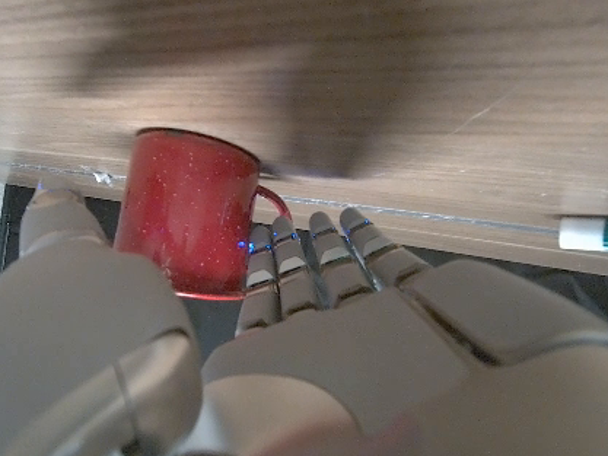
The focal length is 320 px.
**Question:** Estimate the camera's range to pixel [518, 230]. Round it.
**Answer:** ~29cm

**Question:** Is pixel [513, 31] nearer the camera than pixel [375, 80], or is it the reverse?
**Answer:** pixel [513, 31]

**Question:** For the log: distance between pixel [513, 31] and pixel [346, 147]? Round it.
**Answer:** ~9cm

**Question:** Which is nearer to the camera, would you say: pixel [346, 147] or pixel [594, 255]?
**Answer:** pixel [346, 147]

